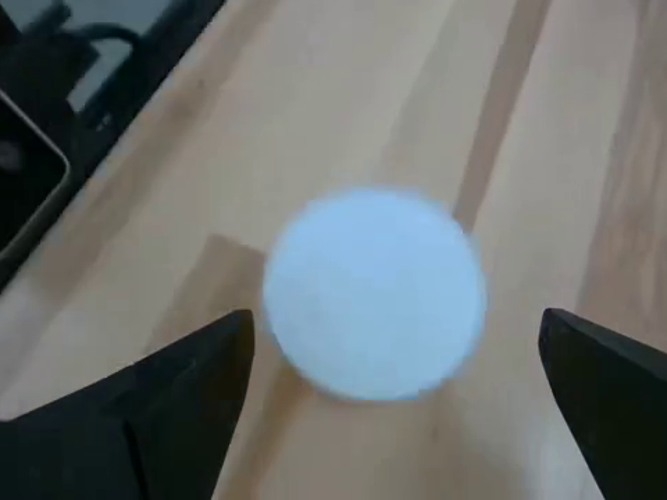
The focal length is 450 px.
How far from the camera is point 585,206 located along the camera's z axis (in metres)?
0.17

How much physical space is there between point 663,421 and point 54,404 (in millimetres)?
90

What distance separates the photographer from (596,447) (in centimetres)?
8.2

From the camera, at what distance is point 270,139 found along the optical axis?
0.18m

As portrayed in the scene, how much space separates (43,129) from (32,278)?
5.1 cm

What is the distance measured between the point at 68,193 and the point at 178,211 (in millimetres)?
39

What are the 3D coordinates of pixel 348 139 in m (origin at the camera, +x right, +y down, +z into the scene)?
(0.006, -0.045, 0.184)

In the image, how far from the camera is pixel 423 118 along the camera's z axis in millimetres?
188

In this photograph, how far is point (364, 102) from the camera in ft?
0.63

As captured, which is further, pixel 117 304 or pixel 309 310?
pixel 117 304

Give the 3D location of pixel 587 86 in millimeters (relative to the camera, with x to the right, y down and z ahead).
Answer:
(114, -73, 195)

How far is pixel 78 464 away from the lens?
0.05m

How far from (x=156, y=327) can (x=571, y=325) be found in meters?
0.13

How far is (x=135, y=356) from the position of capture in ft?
0.49

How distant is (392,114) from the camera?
7.45 inches

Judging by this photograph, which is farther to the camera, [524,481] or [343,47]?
[343,47]

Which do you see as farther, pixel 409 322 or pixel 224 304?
pixel 224 304
